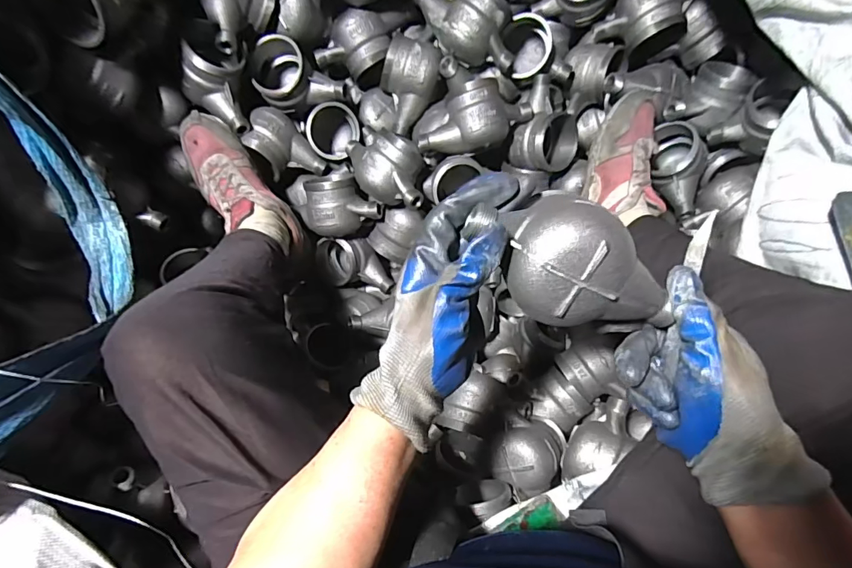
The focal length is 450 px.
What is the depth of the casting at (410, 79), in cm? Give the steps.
Endpoints: (422, 40), (397, 134)
Real span: about 14.8 cm
Apparent span = sqrt((422 - 397)^2 + (134 - 40)^2) = 97 px
Depth = focal length * real span / apparent span = 450 * 14.8 / 97 = 68.7 cm
